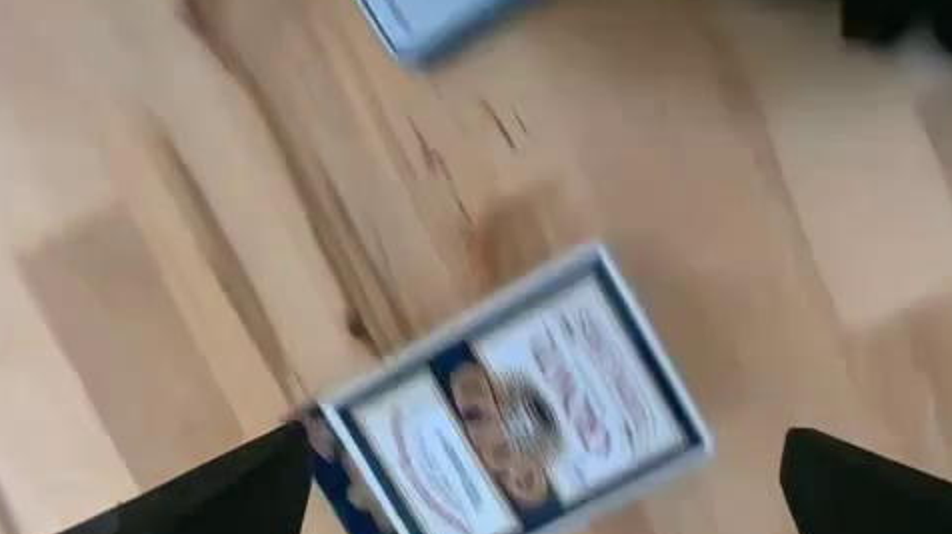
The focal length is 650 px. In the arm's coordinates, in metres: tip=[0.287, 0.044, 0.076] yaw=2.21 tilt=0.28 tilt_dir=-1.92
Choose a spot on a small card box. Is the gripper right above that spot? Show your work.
Small card box: at (505, 413)
Going straight down, the gripper lands at: (567, 387)
Offset right in the image: about -0.017 m
Offset up in the image: about -0.007 m
Image right, in the arm's axes = (cos(yaw), sin(yaw)) = (cos(2.21), sin(2.21)) = (-0.597, 0.803)
Image up, in the arm's axes = (-sin(yaw), cos(yaw)) = (-0.803, -0.597)
Move = offset right * image right + offset up * image up = -0.017 * (-0.597, 0.803) + (-0.007) * (-0.803, -0.597) = (0.016, -0.009) m
Target = tip + move = (0.287, 0.044) + (0.016, -0.009) = (0.303, 0.035) m
Length of the move = sqrt(0.016^2 + (-0.009)^2) = 0.018 m
Lined up (within 0.02 m)? 0.018 < 0.02, so yes
